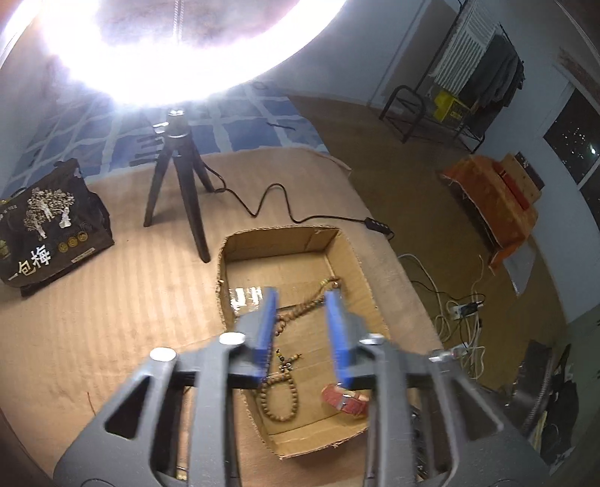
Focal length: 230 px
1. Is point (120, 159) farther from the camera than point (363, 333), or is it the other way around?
Point (120, 159).
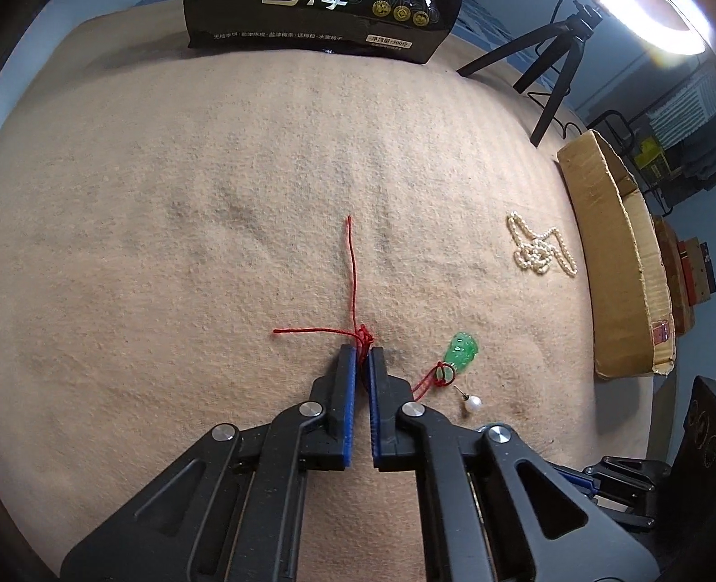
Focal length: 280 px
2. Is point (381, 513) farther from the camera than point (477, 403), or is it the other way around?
Point (477, 403).
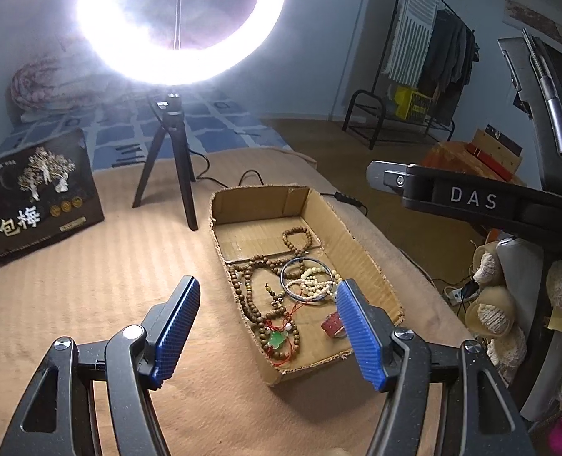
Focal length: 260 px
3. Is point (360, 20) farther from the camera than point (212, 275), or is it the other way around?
Point (360, 20).
